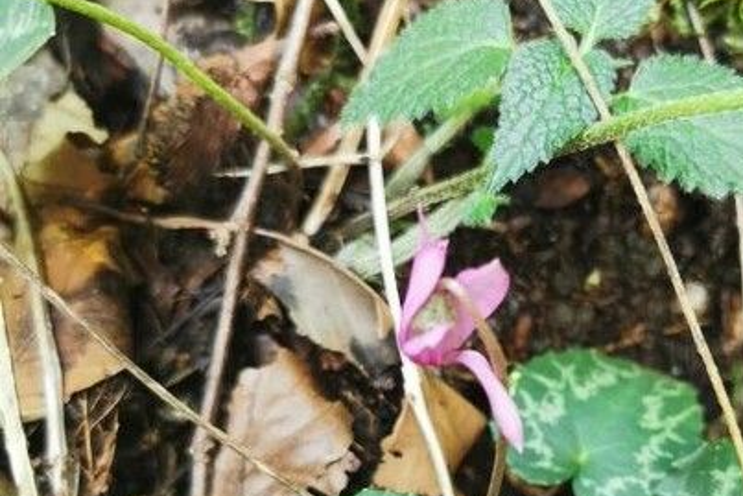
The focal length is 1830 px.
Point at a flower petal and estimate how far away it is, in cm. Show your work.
Location: (423, 277)
Edge pixels: (402, 347), (428, 225)
Size in pixels = √((428 - 402)² + (347 - 225)²) = 125 px
Actual size ≈ 1.7 cm
Depth = focal length × actual size / size in pixels = 1830 × 1.7 / 125 = 24.9 cm
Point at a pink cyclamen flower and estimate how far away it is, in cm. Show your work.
Location: (454, 323)
Edge pixels: (419, 218), (515, 448)
Size in pixels = √((515 - 419)² + (448 - 218)²) = 249 px
Actual size ≈ 3.4 cm
Depth = focal length × actual size / size in pixels = 1830 × 3.4 / 249 = 25.0 cm
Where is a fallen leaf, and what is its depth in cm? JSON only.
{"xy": [283, 445], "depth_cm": 29.3}
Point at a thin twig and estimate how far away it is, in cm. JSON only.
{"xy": [404, 360], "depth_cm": 28.8}
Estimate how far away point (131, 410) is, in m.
0.295
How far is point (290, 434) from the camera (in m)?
0.294
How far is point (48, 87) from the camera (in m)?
0.302
